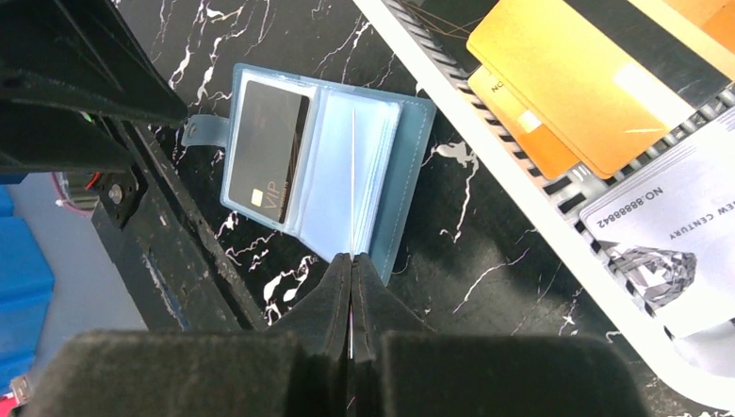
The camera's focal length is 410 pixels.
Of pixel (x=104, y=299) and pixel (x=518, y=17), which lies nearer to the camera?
Pixel (x=518, y=17)
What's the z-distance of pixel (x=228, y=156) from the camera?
About 291 millimetres
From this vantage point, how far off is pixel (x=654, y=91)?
About 154 millimetres
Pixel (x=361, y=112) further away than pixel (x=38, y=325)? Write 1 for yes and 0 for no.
0
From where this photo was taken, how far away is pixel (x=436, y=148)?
About 222 millimetres
